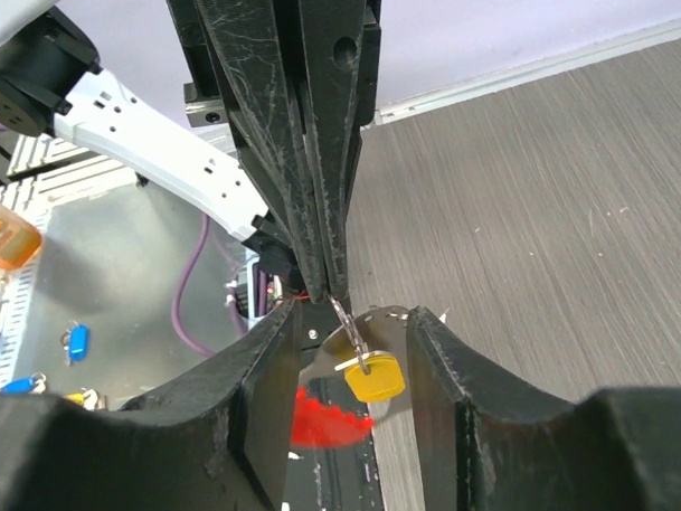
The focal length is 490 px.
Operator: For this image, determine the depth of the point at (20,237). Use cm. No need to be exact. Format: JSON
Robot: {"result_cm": 73}
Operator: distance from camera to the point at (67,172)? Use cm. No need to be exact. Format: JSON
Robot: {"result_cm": 85}
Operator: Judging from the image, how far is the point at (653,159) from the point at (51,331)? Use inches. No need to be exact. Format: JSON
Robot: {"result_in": 32}
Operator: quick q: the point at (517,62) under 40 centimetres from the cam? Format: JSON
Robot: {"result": false}
